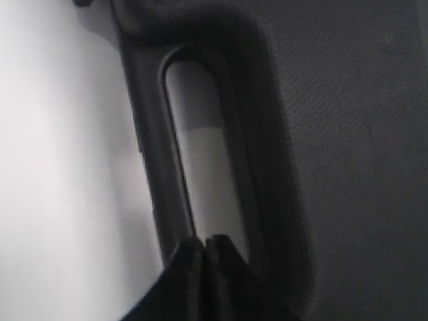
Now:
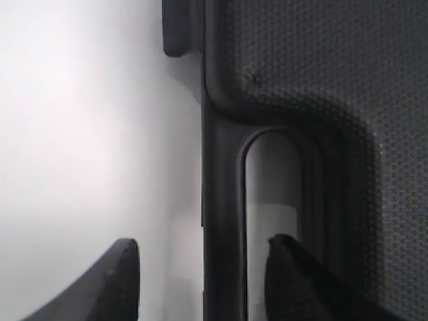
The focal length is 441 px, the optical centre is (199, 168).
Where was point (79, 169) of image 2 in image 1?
[16, 128]
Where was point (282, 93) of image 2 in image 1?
[181, 6]
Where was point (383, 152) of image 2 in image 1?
[273, 41]
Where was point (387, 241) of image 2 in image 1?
[290, 114]
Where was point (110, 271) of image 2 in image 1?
on the gripper
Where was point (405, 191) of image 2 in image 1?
[296, 70]
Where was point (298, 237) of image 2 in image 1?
[226, 150]
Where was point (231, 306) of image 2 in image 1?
[177, 204]
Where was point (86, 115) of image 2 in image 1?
[12, 76]
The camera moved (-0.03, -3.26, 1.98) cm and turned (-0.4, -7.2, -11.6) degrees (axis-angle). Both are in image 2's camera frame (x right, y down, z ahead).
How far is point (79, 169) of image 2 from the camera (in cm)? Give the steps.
In image 1: (16, 128)
Lens distortion: small
Without the rotation = (16, 128) rotated by (0.4, 7.2, 11.6) degrees = (89, 98)
Shift in y = 98 - 169 = -71 px
Pixels from centre = 98 - 168 = -70 px
Depth = (focal length · move down - pixels from centre · move ahead) / shift = (441 · (-3.26) - (-70) · 1.98) / (-71) = (-1437.66 - (-138.6)) / (-71) = -1299.06 / (-71) = 18.3 cm
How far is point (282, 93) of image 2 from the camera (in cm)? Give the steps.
In image 1: (181, 6)
Lens distortion: small
Without the rotation = (181, 6) rotated by (0.4, 7.2, 11.6) degrees = (270, 7)
Shift in y = 7 - 93 = -86 px
Pixels from centre = 7 - 168 = -161 px
Depth = (focal length · move down - pixels from centre · move ahead) / shift = (441 · (-3.26) - (-161) · 1.98) / (-86) = (-1437.66 - (-318.78)) / (-86) = -1118.88 / (-86) = 13.0 cm
